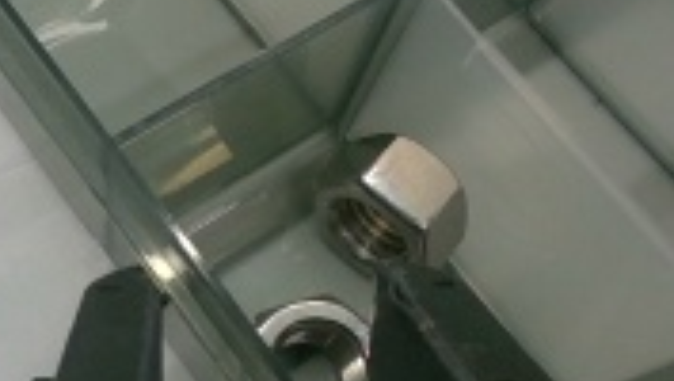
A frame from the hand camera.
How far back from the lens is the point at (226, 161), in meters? That's 0.126 meters.
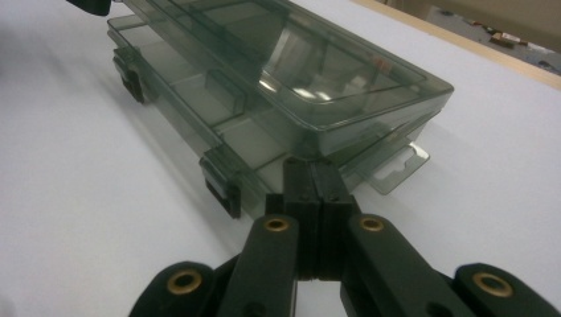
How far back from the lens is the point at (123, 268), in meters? That's 0.130 meters.
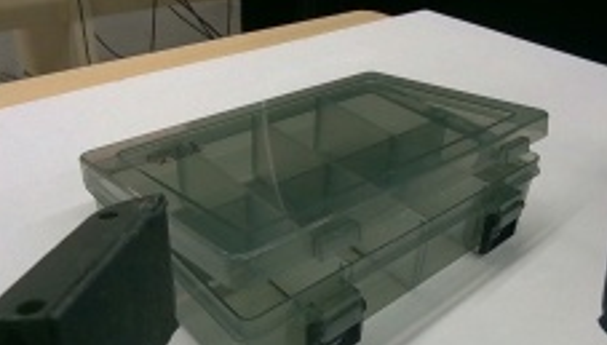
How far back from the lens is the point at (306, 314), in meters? That's 0.211 meters.
